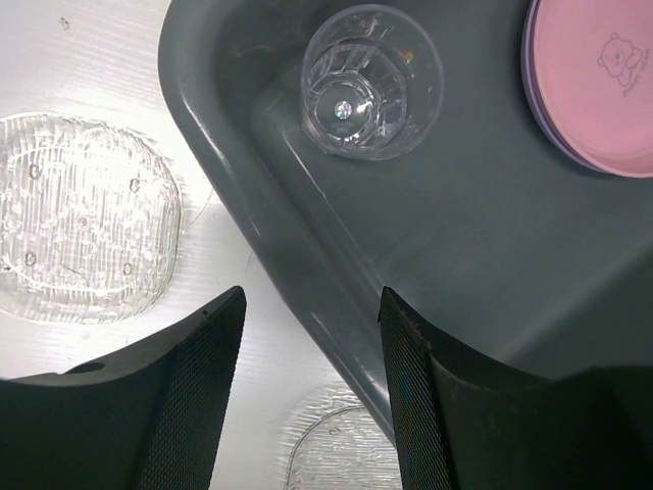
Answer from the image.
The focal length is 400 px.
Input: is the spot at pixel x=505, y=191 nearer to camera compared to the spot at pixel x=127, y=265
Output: No
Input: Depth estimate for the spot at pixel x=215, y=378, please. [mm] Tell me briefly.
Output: Depth: 112 mm.
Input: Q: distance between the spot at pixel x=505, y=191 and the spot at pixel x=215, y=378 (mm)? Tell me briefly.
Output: I get 311 mm.
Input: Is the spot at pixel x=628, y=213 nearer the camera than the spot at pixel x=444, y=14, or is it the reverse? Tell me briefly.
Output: That's the spot at pixel x=444, y=14.
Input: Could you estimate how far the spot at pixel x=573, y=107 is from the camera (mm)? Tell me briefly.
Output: I'd say 338 mm.
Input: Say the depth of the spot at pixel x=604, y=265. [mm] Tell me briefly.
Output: Roughly 375 mm.
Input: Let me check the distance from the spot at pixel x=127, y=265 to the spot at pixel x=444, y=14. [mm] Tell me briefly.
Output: roughly 310 mm
